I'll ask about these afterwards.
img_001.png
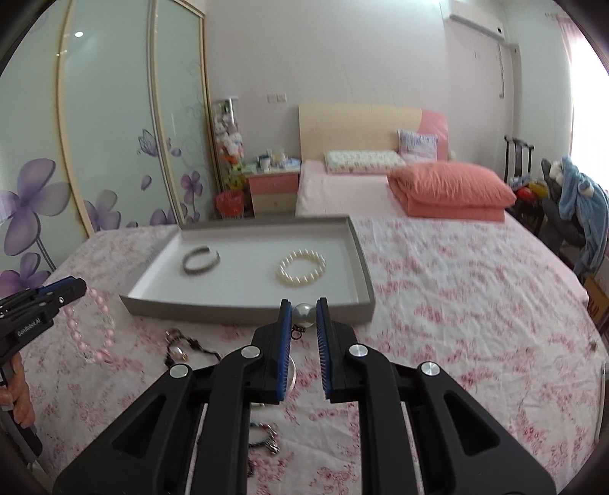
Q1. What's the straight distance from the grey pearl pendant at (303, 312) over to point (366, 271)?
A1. 16.8 cm.

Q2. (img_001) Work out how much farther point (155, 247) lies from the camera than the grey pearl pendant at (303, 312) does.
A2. 29.2 cm.

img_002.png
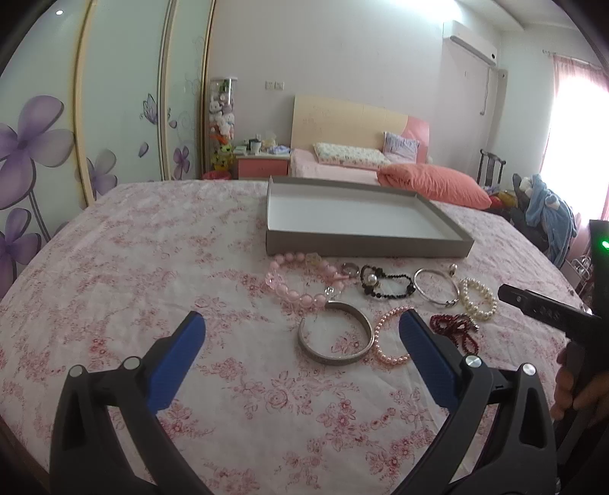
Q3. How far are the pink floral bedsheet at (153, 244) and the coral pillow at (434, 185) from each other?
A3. 137.0 cm.

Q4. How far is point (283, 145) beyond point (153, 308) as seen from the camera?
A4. 197.3 cm.

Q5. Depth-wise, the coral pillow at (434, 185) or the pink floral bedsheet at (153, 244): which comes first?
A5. The pink floral bedsheet.

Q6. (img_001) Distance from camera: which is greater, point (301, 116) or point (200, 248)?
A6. Point (301, 116).

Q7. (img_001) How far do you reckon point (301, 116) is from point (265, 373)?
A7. 221.4 cm.

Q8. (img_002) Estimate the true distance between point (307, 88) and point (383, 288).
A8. 224.7 cm.

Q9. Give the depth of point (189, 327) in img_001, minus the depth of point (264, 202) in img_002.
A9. -16.3 cm.

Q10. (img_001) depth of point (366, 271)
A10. 26.9 cm.

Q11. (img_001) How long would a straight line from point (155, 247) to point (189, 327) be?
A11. 25.2 cm.

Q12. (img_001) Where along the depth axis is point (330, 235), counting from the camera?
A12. 39.7 cm.

